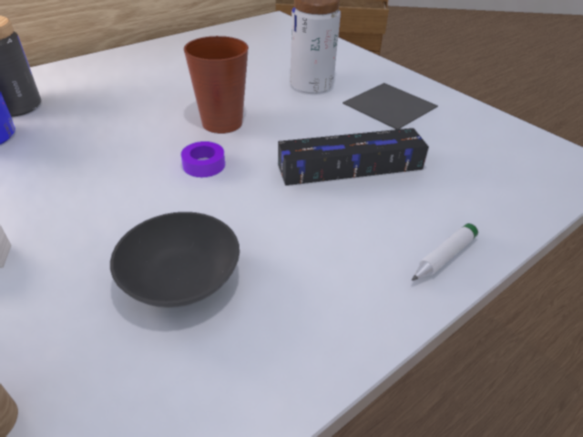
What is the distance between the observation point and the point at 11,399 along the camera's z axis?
1.112ft

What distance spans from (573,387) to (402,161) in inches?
41.92

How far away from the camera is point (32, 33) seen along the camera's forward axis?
791 mm

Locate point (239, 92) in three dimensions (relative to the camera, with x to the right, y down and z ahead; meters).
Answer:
(-0.070, -0.169, 0.614)

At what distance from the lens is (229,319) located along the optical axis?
41.3 centimetres

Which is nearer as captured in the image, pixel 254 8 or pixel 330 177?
pixel 330 177

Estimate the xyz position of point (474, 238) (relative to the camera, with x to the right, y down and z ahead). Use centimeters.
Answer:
(19.5, 2.1, 48.9)

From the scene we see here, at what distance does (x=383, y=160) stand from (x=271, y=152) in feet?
0.495

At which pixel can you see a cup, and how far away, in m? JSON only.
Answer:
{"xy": [219, 80], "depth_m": 0.585}

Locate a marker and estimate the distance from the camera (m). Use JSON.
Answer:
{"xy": [445, 251], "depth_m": 0.461}

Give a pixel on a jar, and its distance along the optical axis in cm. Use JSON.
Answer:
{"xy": [314, 45], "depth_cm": 68.8}

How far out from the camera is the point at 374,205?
0.539 meters

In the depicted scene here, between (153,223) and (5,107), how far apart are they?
316 millimetres

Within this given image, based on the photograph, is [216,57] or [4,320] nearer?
[4,320]

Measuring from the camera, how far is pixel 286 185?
0.560 m

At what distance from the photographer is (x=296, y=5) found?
0.672 meters

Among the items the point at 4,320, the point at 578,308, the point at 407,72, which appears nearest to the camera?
the point at 4,320

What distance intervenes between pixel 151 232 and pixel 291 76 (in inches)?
15.79

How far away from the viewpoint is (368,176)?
581 mm

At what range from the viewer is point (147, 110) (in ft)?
2.267
